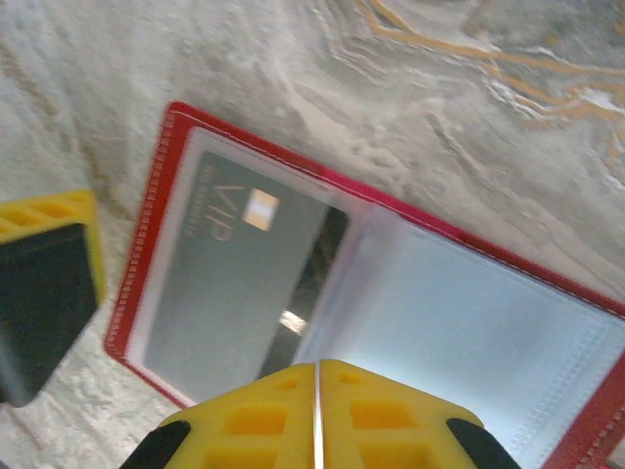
Between point <433, 44> and the black credit card at <238, 269>, which is at greater depth? Reply in plain English.
=> That's the black credit card at <238, 269>.
Can you tell how far point <370, 327> is from the camera in centimetres? Reply in plain English.
=> About 11.7 cm from the camera.
Point <381, 216> nearer to the lens than point <441, 407>? (Y/N)
=> N
Camera distance of point <121, 71> in centimetres? Reply in plain English.
=> I'd estimate 13.8 cm.
